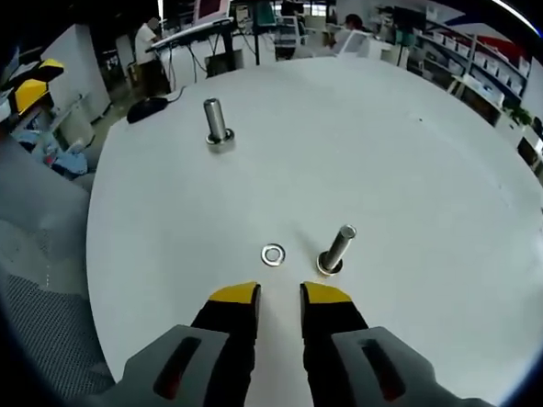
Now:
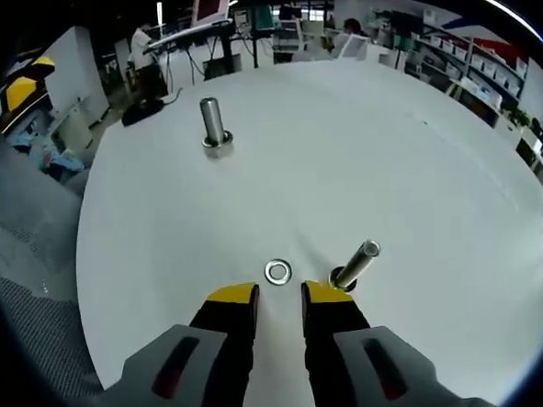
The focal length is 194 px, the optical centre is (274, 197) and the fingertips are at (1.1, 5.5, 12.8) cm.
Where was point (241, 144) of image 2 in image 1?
[242, 140]
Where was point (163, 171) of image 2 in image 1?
[169, 166]
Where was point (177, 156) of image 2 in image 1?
[182, 153]
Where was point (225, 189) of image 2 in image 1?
[227, 183]
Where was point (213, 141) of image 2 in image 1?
[216, 139]
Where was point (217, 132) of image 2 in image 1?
[219, 131]
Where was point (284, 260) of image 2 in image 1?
[279, 245]
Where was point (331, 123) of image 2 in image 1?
[328, 121]
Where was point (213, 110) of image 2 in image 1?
[216, 110]
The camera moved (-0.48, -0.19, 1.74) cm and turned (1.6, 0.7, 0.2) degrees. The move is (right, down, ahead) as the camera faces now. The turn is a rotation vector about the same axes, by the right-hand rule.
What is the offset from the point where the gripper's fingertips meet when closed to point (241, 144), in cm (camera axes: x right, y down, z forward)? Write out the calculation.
Same point in image 1: (242, 140)
Lens distortion: small
Corrected for the turn = (242, 140) rotated by (-1.6, -0.7, -0.2) degrees = (240, 146)
Shift in y = 146 - 144 = 2 px, too small to triangulate
Estimated depth: about 22.7 cm
Right of the camera: about -4.0 cm
Down from the camera: about -6.4 cm
Offset = (right, down, depth) - fingertips = (-4.0, -6.4, 22.7) - (1.1, 5.5, 12.8) = (-5.1, -11.9, 9.9) cm
Between the fingers? no
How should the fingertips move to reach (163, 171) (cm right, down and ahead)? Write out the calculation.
Same point in image 1: (169, 166)
Lens distortion: too large to triangulate
Estimated depth: about 20.6 cm
Right of the camera: about -13.5 cm
Down from the camera: about -3.2 cm
Offset = (right, down, depth) - fingertips = (-13.5, -3.2, 20.6) - (1.1, 5.5, 12.8) = (-14.6, -8.7, 7.8) cm
Between the fingers? no
